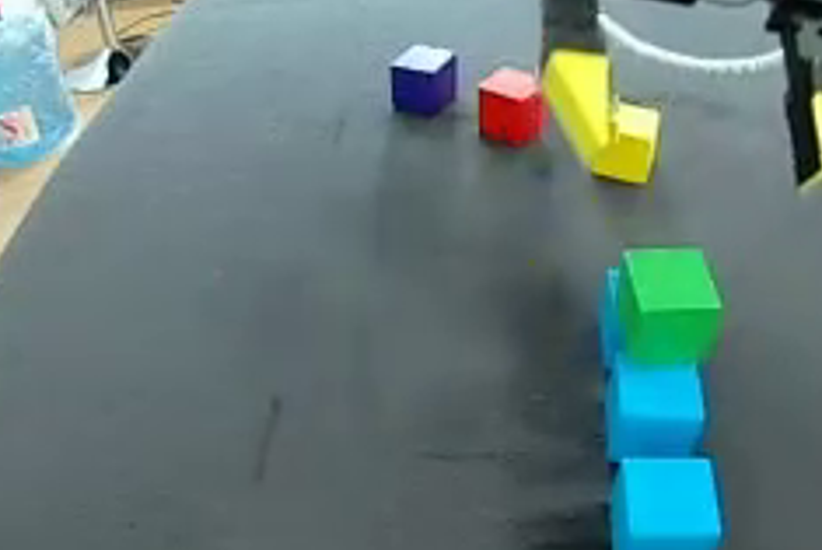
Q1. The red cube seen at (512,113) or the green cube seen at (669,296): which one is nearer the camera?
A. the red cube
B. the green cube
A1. B

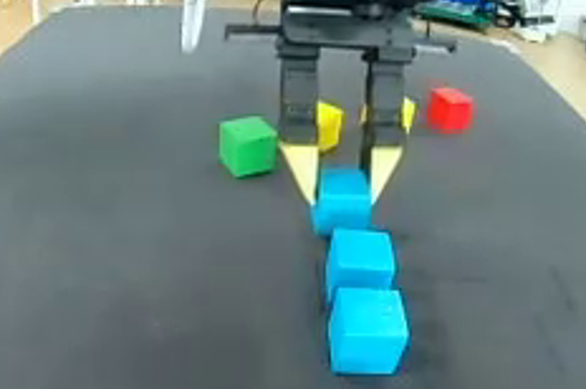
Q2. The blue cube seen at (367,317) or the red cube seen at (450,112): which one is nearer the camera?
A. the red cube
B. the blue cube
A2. B

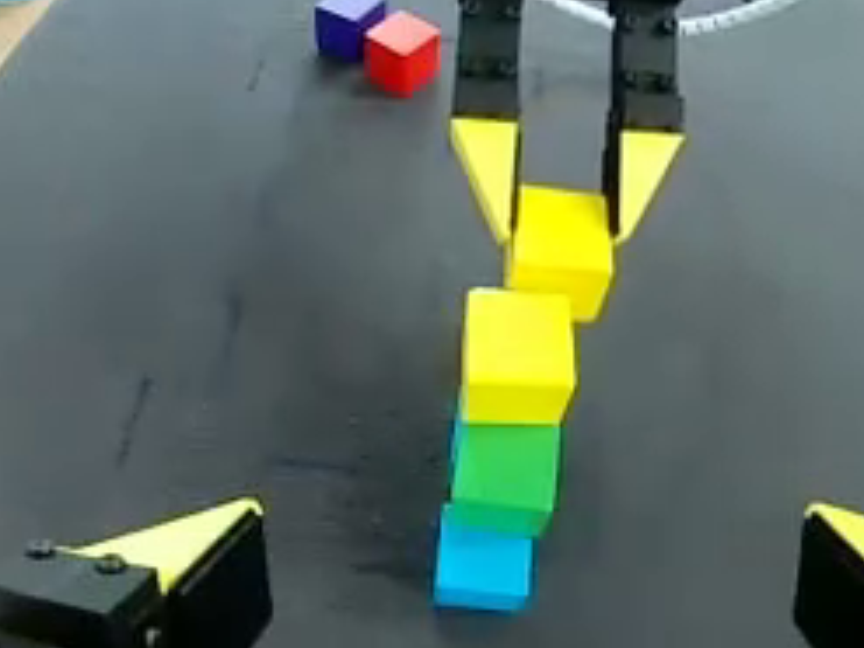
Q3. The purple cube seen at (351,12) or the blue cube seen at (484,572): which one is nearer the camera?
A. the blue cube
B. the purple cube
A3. A

